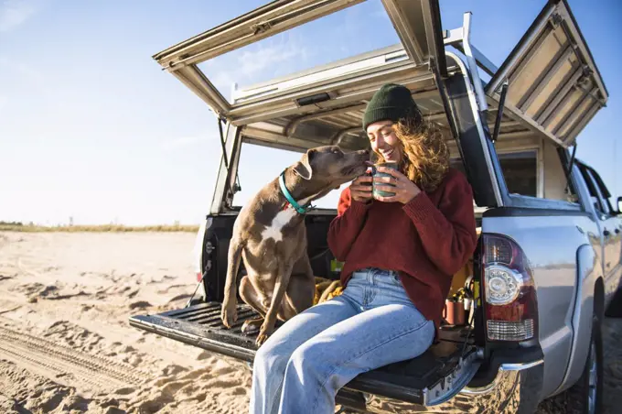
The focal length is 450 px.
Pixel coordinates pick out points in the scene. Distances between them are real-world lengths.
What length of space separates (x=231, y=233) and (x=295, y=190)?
921mm

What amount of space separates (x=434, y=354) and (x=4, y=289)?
8379 millimetres

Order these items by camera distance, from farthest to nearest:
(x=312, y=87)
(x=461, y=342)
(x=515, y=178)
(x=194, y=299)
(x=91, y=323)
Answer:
(x=91, y=323) > (x=515, y=178) > (x=194, y=299) > (x=312, y=87) > (x=461, y=342)

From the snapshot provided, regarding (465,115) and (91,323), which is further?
(91,323)

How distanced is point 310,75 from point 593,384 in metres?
3.00

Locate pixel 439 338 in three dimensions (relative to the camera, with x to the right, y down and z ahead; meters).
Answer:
(0.68, 0.69, 2.38)

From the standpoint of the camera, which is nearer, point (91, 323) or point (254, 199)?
point (254, 199)

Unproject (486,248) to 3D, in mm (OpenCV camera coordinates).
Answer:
(819, 195, 2115)

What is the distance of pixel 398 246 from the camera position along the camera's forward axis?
7.20 feet

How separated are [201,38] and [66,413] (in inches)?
110

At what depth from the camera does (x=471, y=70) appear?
96.7 inches

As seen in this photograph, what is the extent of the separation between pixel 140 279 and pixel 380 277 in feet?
25.7

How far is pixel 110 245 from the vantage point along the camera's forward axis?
57.8ft

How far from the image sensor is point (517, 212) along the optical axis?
223 cm

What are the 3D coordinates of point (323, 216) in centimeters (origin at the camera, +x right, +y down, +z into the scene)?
(12, 9, 425)

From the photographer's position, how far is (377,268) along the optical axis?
2.28 m

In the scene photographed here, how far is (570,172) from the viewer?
3.85 meters

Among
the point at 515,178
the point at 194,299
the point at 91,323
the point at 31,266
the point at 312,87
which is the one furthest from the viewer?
the point at 31,266

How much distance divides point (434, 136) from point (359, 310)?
0.99 meters

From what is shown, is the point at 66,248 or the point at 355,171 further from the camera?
the point at 66,248

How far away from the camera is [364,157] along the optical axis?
10.6 feet

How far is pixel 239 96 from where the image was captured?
370cm

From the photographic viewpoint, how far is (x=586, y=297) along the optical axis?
9.09 ft
